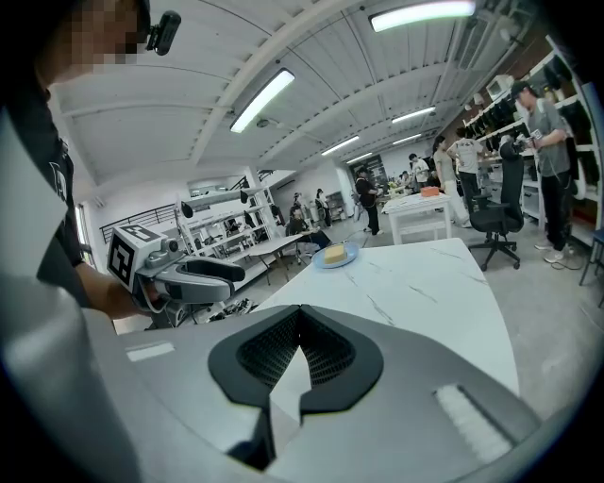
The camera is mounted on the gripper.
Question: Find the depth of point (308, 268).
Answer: about 72.4 centimetres

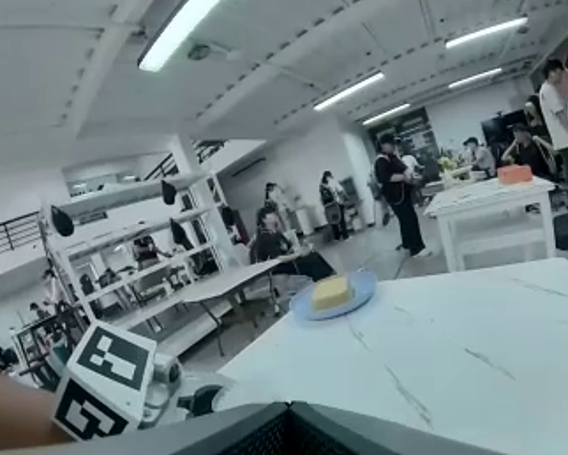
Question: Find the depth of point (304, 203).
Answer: about 540.0 centimetres

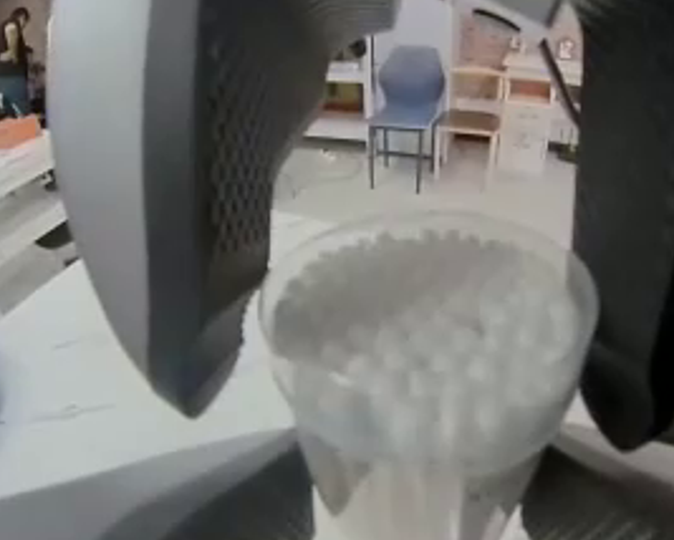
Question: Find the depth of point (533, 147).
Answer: about 230.5 centimetres

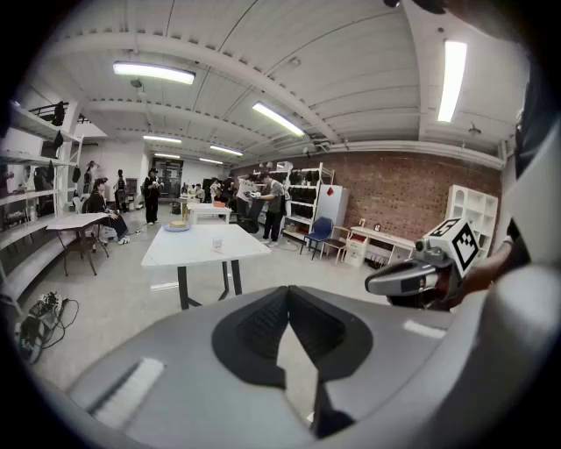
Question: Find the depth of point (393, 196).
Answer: about 227.1 centimetres

